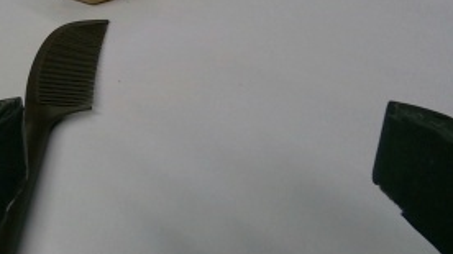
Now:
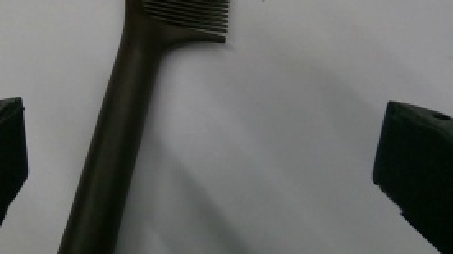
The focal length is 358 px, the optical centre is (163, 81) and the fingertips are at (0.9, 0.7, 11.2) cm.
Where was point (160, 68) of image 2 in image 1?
[51, 135]
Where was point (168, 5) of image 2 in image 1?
[53, 96]
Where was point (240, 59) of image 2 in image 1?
[105, 118]
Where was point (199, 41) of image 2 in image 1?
[76, 113]
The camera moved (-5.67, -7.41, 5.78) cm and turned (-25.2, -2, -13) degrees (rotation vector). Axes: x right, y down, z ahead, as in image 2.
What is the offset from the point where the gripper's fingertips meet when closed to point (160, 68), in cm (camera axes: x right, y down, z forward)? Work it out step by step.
Match in image 1: (51, 135)
Lens distortion: small
With the camera's turn undone = (51, 135) rotated by (25.2, 2, 13) degrees = (69, -51)
Parallax in y = -51 - 68 = -119 px
Pixels from centre = -51 - 81 = -132 px
Depth = (focal length * move down - pixels from centre * move ahead) / parallax = (358 * (-7.41) - (-132) * 5.78) / (-119) = (-2652.78 - (-762.96)) / (-119) = -1889.82 / (-119) = 15.9 cm
Right of the camera = (x - centre x) * depth / focal length = (160 - 163) * 15.9 / 358 = -0.1 cm
Down from the camera = (y - centre y) * depth / focal length = (68 - 81) * 15.9 / 358 = -0.6 cm
Offset = (right, down, depth) - fingertips = (-0.1, -0.6, 15.9) - (0.9, 0.7, 11.2) = (-1.0, -1.3, 4.7) cm
Between the fingers? no
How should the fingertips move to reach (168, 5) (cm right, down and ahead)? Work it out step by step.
Match in image 1: (53, 96)
Lens distortion: small
With the camera's turn undone = (53, 96) rotated by (25.2, 2, 13) degrees = (75, -95)
Parallax in y = -95 - 5 = -100 px
Pixels from centre = -95 - 81 = -176 px
Depth = (focal length * move down - pixels from centre * move ahead) / parallax = (358 * (-7.41) - (-176) * 5.78) / (-100) = (-2652.78 - (-1017.28)) / (-100) = -1635.5 / (-100) = 16.4 cm
Right of the camera = (x - centre x) * depth / focal length = (168 - 163) * 16.4 / 358 = 0.2 cm
Down from the camera = (y - centre y) * depth / focal length = (5 - 81) * 16.4 / 358 = -3.5 cm
Offset = (right, down, depth) - fingertips = (0.2, -3.5, 16.4) - (0.9, 0.7, 11.2) = (-0.7, -4.2, 5.2) cm
Between the fingers? no
